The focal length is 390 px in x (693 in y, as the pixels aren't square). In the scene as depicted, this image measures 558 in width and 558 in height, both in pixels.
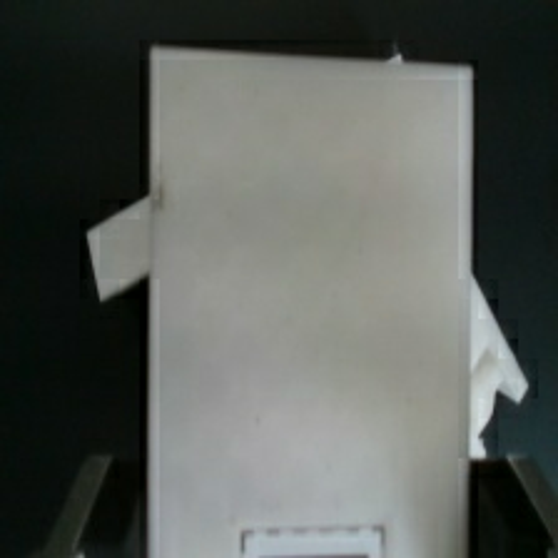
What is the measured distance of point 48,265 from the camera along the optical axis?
0.231 metres

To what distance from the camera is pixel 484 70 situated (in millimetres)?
237

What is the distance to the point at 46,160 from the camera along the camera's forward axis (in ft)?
0.752

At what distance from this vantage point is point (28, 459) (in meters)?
0.235

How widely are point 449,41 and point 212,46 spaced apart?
141mm

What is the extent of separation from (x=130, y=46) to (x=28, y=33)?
0.191ft

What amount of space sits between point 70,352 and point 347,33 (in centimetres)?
19.5

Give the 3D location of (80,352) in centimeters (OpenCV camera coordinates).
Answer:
(-12.0, 2.6, 23.4)

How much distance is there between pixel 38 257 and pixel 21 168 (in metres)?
0.031

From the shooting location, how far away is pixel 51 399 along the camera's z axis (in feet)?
0.768

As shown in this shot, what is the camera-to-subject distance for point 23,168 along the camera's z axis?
0.229 metres

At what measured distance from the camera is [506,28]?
237mm

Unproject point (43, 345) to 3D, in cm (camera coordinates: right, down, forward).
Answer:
(-14.1, 2.3, 23.3)

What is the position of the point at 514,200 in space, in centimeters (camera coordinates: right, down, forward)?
(14.1, -2.5, 24.0)

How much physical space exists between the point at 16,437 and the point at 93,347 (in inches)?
2.16

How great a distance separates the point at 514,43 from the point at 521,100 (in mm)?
20

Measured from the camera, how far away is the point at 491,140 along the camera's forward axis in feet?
0.783

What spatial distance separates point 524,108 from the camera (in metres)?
0.239
